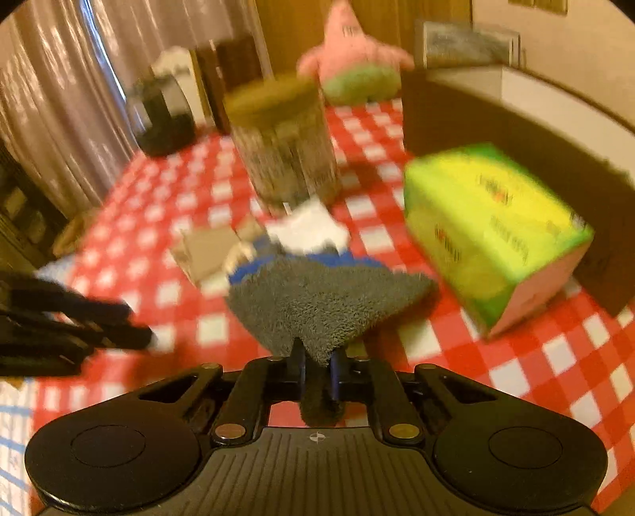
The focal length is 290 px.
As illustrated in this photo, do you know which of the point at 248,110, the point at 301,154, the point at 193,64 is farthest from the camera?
the point at 193,64

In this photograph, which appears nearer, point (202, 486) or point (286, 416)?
point (202, 486)

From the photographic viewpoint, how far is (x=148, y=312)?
0.266m

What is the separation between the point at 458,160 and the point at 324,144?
0.434 ft

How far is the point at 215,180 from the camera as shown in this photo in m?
0.405

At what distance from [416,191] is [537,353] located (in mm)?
161

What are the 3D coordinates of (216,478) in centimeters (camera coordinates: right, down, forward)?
(-1.8, 3.6, 4.2)

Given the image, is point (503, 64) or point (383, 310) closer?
point (383, 310)

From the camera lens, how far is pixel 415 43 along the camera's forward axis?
0.442 m

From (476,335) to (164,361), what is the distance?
10.23 inches

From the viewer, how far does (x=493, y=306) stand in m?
0.164

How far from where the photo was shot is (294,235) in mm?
291

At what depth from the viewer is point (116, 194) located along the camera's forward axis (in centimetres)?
45.2

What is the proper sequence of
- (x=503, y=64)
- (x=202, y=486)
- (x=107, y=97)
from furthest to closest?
(x=107, y=97) > (x=503, y=64) > (x=202, y=486)

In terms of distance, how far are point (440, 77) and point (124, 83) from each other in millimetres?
1539

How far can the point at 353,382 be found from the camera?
0.089 metres

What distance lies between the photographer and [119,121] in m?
1.169

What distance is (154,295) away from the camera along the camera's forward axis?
0.923ft

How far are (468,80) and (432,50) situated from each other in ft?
0.625

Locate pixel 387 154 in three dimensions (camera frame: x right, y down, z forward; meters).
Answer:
(0.096, -0.164, 0.374)

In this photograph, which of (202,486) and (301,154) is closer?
(202,486)

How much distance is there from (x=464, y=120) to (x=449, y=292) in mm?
178

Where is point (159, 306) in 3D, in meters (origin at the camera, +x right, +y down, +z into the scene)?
(-0.159, 0.032, 0.269)
